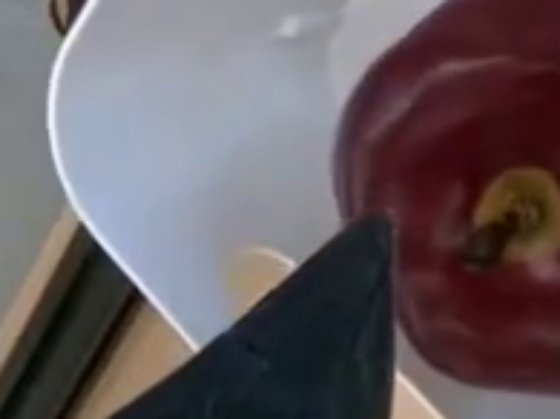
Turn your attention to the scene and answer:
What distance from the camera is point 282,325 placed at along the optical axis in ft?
0.25

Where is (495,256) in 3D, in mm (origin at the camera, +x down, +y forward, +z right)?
(6, 128, 30)

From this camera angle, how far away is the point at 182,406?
2.55 inches

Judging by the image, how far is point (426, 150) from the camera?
0.427 ft

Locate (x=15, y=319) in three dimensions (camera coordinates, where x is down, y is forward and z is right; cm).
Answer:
(3.2, 29.7, -7.7)

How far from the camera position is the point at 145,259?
17.8 cm

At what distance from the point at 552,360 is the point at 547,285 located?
0.01 meters

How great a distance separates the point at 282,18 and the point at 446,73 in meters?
0.08

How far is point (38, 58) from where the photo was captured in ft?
4.96

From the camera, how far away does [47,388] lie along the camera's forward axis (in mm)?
292

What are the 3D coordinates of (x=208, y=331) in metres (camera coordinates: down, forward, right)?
(0.022, 0.179, -0.012)

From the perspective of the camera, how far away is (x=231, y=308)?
18.4 centimetres

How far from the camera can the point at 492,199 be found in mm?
128

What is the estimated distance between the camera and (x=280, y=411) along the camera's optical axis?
6.3cm
